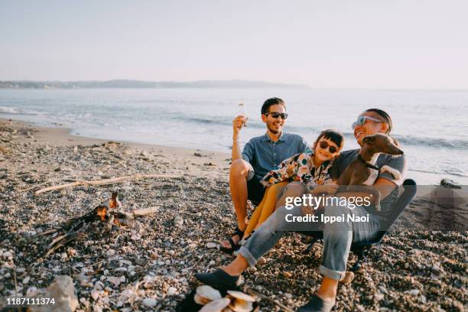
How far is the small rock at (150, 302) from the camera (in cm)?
286.3
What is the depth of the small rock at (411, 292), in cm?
303.3
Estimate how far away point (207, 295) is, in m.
2.773
